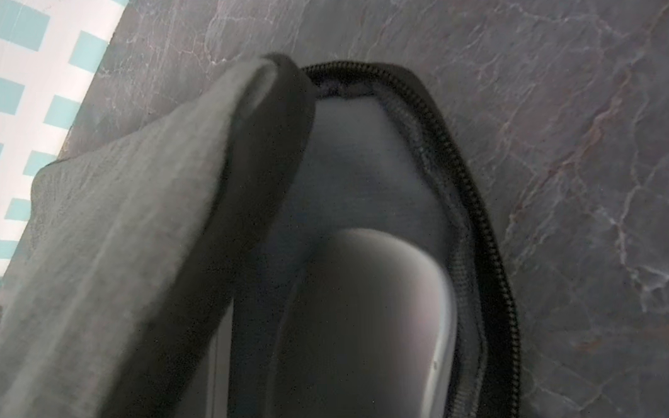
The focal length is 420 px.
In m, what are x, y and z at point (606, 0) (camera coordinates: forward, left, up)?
(0.118, -0.072, 0.051)

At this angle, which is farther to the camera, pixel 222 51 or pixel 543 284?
pixel 222 51

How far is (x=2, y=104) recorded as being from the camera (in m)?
0.349

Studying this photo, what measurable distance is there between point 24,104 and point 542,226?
15.95 inches

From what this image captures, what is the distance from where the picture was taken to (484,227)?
0.403 ft

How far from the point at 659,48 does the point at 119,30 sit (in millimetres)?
310

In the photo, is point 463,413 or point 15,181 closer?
point 463,413

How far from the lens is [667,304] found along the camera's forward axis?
3.97 inches

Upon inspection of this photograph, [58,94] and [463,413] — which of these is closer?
[463,413]

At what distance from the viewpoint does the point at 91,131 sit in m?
0.315

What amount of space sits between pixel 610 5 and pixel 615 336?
0.265 ft

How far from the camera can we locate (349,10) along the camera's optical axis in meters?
0.173

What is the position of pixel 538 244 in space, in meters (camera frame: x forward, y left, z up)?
(0.120, -0.057, -0.010)

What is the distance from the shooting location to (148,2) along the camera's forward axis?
0.920ft

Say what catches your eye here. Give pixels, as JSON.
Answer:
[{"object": "mouse", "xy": [361, 328]}]

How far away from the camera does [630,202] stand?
10.8 centimetres

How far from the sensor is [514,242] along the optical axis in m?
0.124

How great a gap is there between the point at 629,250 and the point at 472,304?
0.132ft
